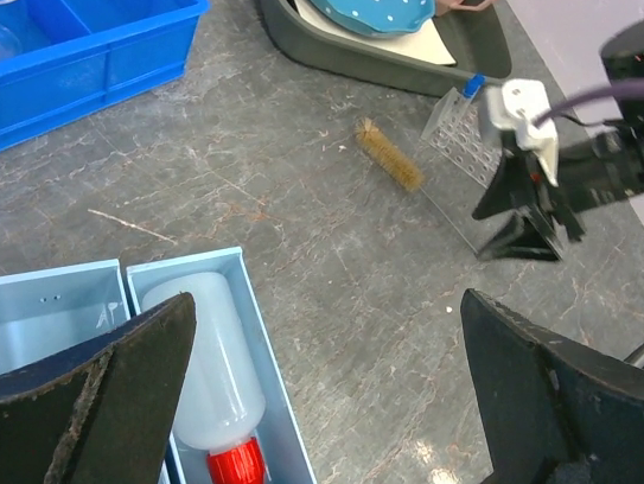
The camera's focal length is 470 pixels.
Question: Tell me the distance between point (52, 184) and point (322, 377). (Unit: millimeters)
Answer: 258

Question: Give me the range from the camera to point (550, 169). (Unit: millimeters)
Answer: 355

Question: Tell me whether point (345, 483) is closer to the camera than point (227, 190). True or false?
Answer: true

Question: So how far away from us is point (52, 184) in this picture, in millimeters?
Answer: 352

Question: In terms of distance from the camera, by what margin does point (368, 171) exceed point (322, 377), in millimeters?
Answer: 114

